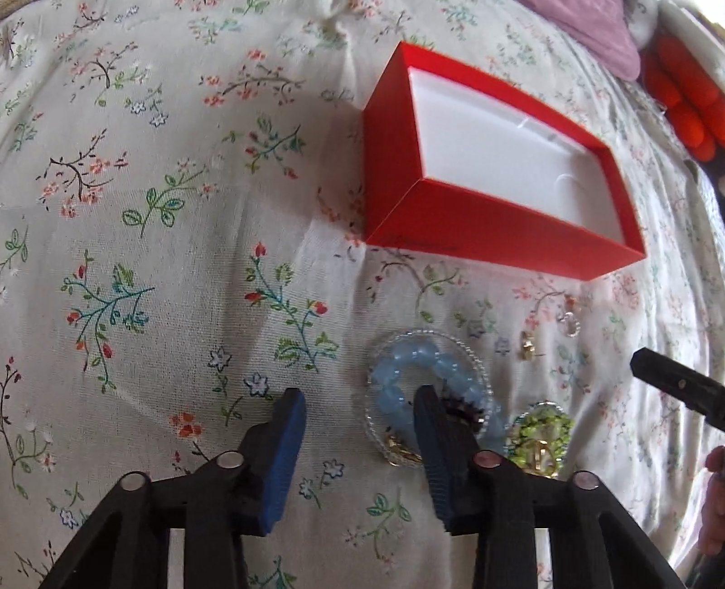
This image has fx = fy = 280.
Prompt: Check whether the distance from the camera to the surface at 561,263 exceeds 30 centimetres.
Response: nope

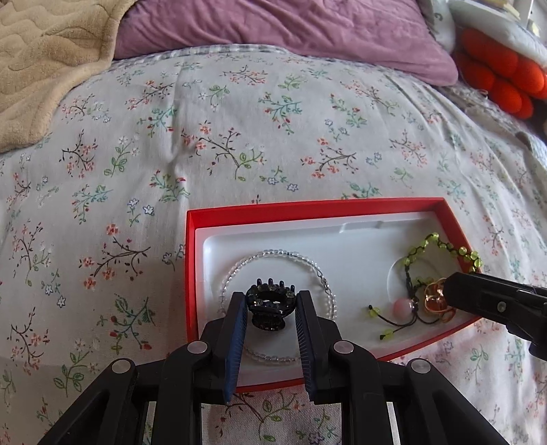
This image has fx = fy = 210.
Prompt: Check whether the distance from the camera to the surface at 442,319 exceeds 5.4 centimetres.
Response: yep

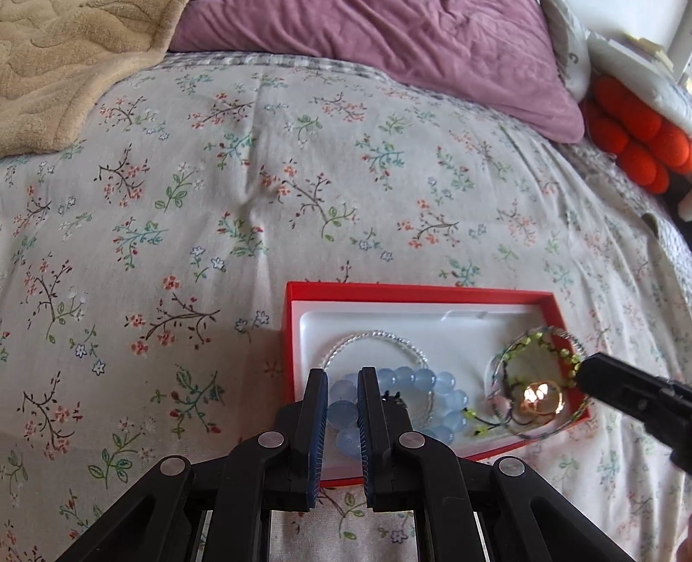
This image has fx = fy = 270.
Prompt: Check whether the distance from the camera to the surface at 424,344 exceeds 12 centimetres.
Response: yep

